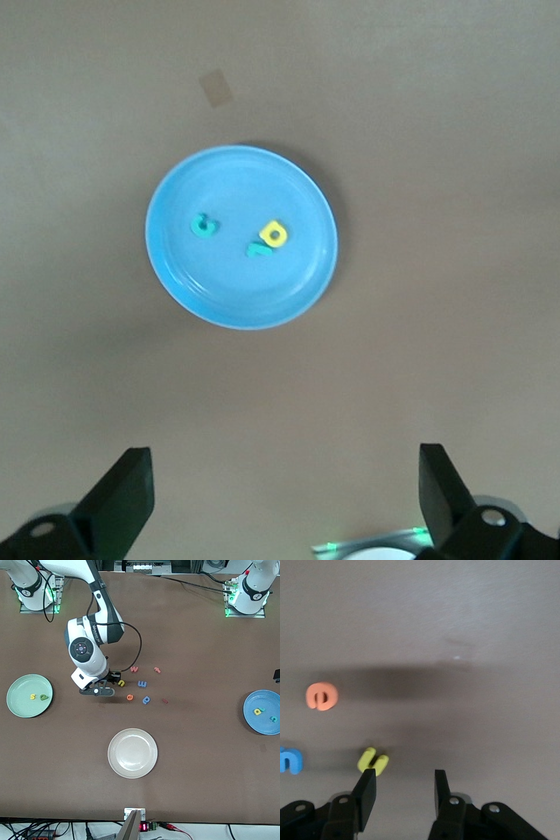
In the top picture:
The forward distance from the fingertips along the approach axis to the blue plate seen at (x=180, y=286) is 33.4 cm.
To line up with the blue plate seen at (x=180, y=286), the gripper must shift left.
